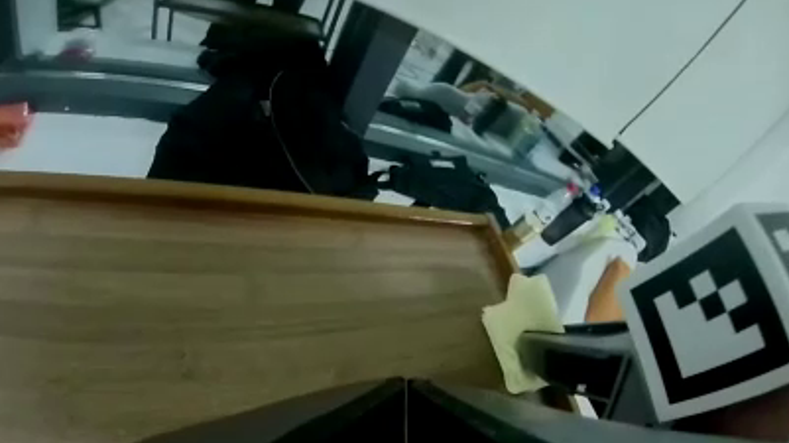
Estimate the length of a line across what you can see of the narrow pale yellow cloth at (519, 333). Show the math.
Real size ≈ 5.6 cm
Opposite edges: (492, 344), (559, 319)
Size in the image = √((559 − 492)² + (344 − 319)²) = 72 px
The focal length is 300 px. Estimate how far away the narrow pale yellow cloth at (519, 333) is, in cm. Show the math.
Distance = focal length × real size ÷ size in the image = 300 × 5.6 ÷ 72 = 23.3 cm
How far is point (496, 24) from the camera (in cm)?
46.6
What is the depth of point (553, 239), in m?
0.976
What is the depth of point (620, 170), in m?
1.518
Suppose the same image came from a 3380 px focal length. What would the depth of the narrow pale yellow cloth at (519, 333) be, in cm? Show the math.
Distance = focal length × real size ÷ size in the image = 3380 × 5.6 ÷ 72 = 262.9 cm
